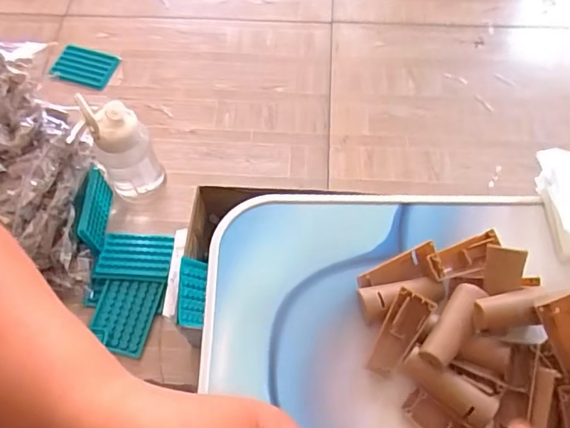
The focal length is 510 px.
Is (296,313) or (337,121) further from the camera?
(337,121)

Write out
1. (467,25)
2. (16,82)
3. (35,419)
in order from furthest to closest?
(467,25) → (16,82) → (35,419)

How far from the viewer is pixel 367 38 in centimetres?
111.8

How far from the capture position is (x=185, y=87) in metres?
1.055

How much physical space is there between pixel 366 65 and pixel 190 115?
0.384m

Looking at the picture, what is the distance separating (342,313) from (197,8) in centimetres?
103.0

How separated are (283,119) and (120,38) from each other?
0.413 metres

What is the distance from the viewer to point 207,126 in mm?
1002

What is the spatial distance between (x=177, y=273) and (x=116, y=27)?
667mm

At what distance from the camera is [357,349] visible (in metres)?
0.283

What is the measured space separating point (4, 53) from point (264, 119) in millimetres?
464

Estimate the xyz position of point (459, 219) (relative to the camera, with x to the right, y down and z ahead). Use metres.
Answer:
(0.111, 0.003, 0.327)

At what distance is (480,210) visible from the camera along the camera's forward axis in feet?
1.071

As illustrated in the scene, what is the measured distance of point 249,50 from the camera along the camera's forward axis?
3.602 feet

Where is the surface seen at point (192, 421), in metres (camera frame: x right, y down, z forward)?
(-0.037, 0.084, 0.208)

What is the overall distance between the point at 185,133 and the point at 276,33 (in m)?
0.322

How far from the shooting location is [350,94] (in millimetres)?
1049

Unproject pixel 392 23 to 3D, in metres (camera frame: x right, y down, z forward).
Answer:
(0.237, -0.419, 1.127)

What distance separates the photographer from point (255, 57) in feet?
3.567

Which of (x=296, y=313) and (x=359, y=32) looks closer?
(x=296, y=313)

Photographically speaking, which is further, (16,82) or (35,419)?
(16,82)

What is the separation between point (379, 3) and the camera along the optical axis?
3.771 ft

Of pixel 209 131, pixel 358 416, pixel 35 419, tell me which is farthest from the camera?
pixel 209 131
